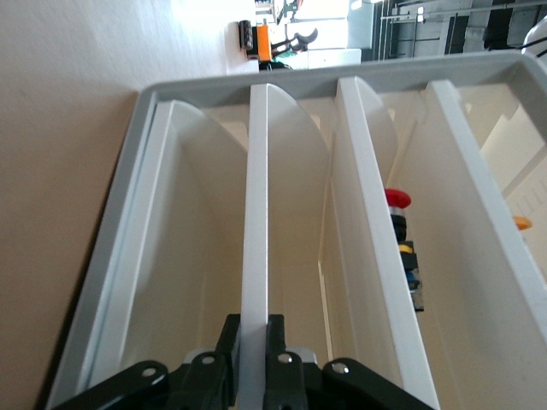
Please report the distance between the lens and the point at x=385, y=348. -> 0.148 m
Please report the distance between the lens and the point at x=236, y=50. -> 0.747 m
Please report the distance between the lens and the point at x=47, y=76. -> 0.150 m
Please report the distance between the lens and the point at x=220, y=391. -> 0.105 m
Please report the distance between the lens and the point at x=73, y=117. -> 0.167 m
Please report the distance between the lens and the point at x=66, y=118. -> 0.162 m
